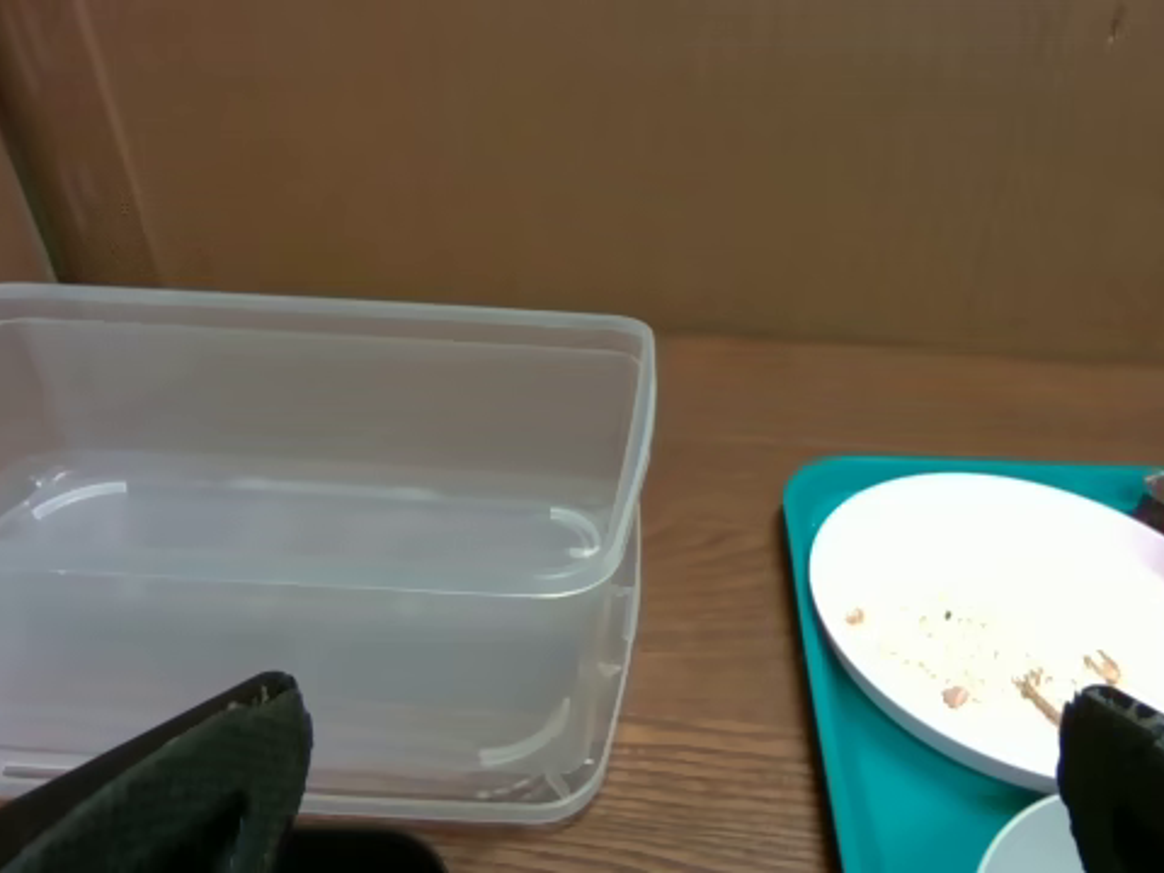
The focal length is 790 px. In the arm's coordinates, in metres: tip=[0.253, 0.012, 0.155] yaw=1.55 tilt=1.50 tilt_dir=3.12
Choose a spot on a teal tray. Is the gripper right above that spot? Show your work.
Teal tray: pixel (920, 813)
Where the gripper would land: below the image
Gap right in the image: about 0.090 m
Gap up in the image: about 0.102 m
Image right, in the arm's axes = (cos(yaw), sin(yaw)) = (cos(1.55), sin(1.55)) = (0.021, 1.000)
Image up, in the arm's axes = (-sin(yaw), cos(yaw)) = (-1.000, 0.021)
Move = gap right * image right + gap up * image up = 0.090 * (0.021, 1.000) + 0.102 * (-1.000, 0.021) = (-0.100, 0.092) m
New position = tip + move = (0.253, 0.012) + (-0.100, 0.092) = (0.153, 0.104) m
Length of the move = sqrt((-0.100)^2 + 0.092^2) = 0.136 m
Lined up (within 0.02 m)? 0.136 >= 0.02, so no
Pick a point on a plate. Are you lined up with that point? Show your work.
Plate: pixel (990, 580)
Where the gripper would land: below the image
Gap right in the image: about 0.149 m
Gap up in the image: about 0.218 m
Image right, in the arm's axes = (cos(yaw), sin(yaw)) = (cos(1.55), sin(1.55)) = (0.021, 1.000)
Image up, in the arm's axes = (-sin(yaw), cos(yaw)) = (-1.000, 0.021)
Move = gap right * image right + gap up * image up = 0.149 * (0.021, 1.000) + 0.218 * (-1.000, 0.021) = (-0.215, 0.154) m
New position = tip + move = (0.253, 0.012) + (-0.215, 0.154) = (0.038, 0.166) m
Length of the move = sqrt((-0.215)^2 + 0.154^2) = 0.264 m
Lined up (within 0.02 m)? 0.264 >= 0.02, so no
